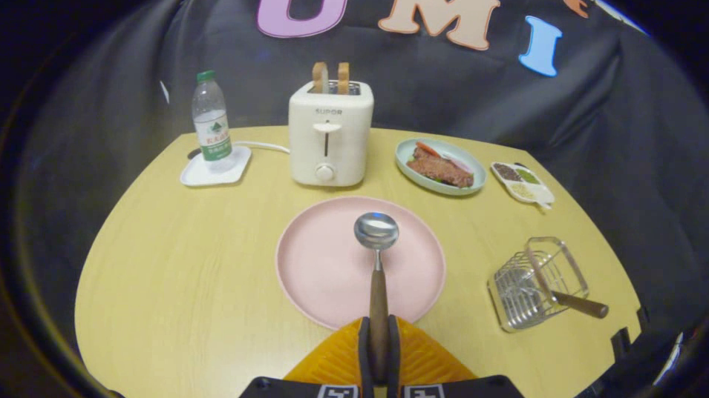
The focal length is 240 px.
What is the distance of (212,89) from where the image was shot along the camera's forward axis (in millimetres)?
321

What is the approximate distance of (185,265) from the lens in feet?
0.86

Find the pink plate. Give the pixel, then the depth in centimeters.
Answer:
(318, 260), 29.3 centimeters

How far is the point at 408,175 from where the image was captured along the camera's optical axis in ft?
1.49

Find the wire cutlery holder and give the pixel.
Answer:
[534, 282]

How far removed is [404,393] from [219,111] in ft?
1.54

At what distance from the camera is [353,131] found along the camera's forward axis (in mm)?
343

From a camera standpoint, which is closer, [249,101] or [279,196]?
[279,196]

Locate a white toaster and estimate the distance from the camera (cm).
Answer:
[330, 134], 34.2 cm

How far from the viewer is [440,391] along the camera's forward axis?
4.9 centimetres

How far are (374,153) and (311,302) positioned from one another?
15.82 inches

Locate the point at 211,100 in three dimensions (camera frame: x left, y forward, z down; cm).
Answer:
(24.7, 32.9, -20.0)

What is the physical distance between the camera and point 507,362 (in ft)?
0.59

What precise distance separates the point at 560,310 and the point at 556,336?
3.65 inches

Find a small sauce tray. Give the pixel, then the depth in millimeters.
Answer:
(523,183), 508 millimeters

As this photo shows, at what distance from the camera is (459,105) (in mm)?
699

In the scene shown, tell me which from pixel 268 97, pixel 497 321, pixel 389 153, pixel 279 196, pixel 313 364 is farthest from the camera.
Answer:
pixel 268 97

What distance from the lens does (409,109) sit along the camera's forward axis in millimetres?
722

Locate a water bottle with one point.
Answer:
[211,121]

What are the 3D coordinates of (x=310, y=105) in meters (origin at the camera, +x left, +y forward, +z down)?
(0.064, 0.315, -0.151)

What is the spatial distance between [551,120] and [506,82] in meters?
0.28

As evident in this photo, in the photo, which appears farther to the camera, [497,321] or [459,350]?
[497,321]

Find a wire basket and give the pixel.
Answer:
(567, 293)
